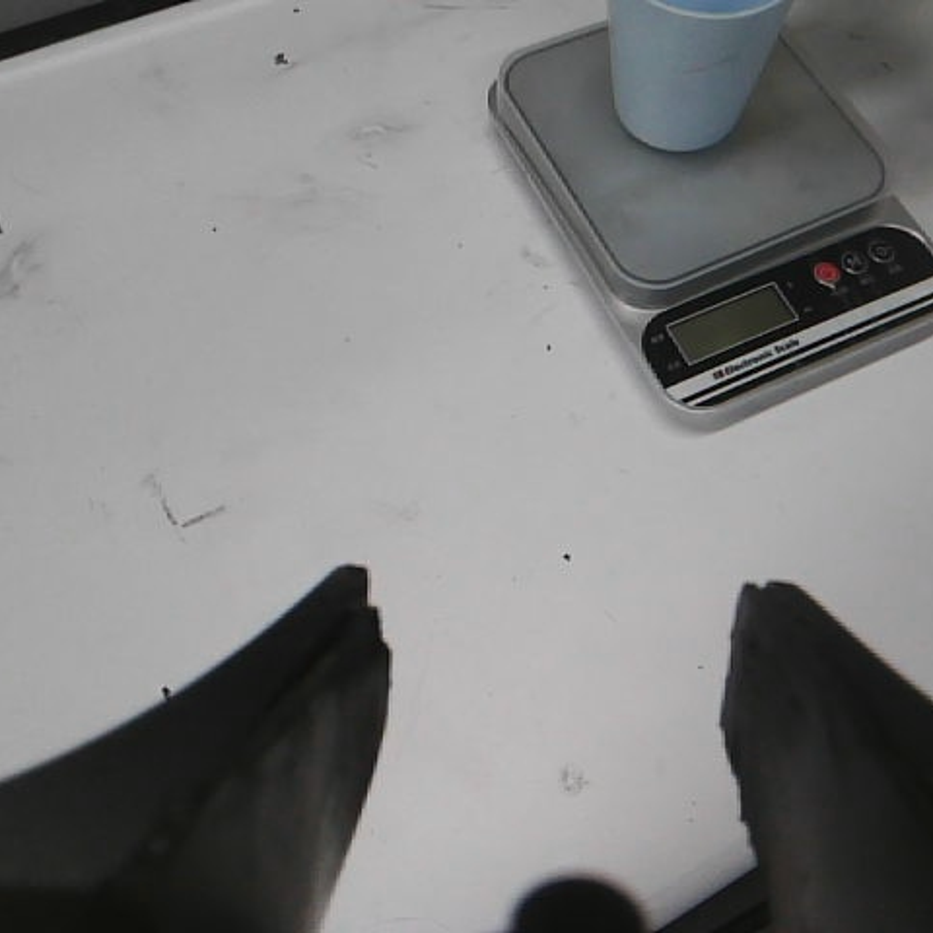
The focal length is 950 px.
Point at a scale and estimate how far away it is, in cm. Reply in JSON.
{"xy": [757, 263], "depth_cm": 40.8}
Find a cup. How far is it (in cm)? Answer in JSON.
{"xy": [687, 57], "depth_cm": 36.1}
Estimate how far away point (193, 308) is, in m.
0.417
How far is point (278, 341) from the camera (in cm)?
41.2
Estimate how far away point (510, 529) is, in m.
0.376
